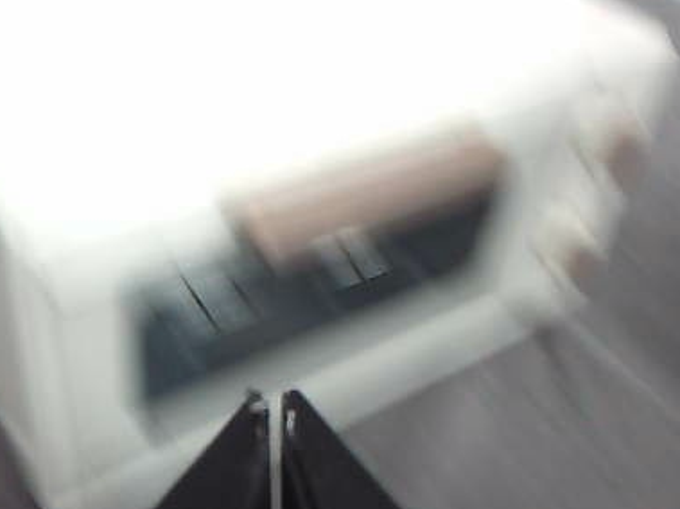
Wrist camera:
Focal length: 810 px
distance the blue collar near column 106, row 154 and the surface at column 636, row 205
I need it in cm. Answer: Blue collar not found
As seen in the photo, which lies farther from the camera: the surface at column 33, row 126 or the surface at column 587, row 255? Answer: The surface at column 587, row 255
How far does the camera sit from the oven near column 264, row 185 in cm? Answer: 31.9 centimetres
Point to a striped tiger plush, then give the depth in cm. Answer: Striped tiger plush not visible
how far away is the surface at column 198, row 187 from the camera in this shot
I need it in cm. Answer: 30.2 centimetres
